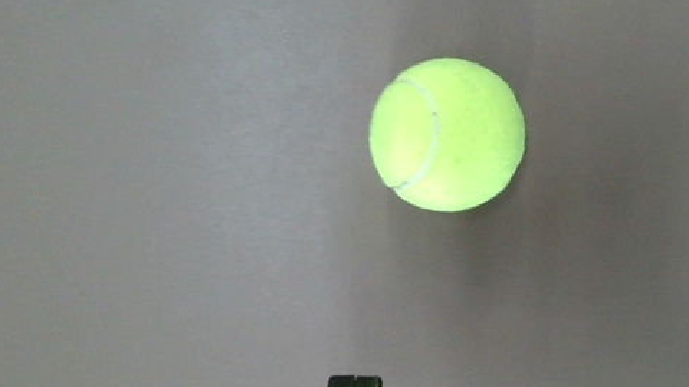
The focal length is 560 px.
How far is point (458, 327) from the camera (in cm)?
28.4
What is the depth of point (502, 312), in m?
0.28
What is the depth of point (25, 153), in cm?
27.6
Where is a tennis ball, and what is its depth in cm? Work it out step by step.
Pixel: (446, 133)
Edge pixels: (368, 134), (524, 134)
Size in the image = 524 - 368 = 156 px
Actual size ~ 6.2 cm
Depth = focal length * actual size / size in the image = 560 * 6.2 / 156 = 22.3 cm
